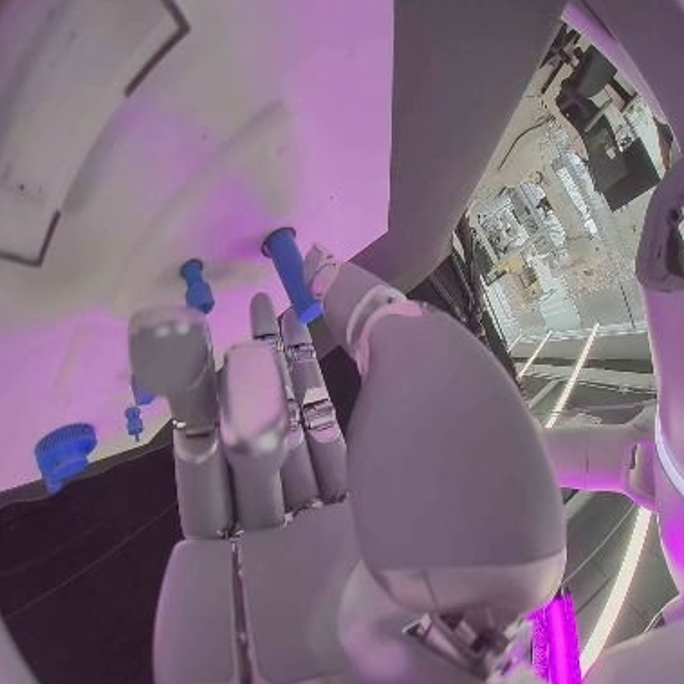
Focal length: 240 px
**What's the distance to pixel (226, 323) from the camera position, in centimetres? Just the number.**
17.9

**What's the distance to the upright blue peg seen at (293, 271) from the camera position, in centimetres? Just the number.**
12.7

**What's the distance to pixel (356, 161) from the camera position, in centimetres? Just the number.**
12.7

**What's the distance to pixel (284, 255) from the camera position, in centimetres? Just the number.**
13.0

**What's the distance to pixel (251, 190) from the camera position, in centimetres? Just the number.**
10.1

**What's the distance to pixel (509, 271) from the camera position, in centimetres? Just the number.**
267.4

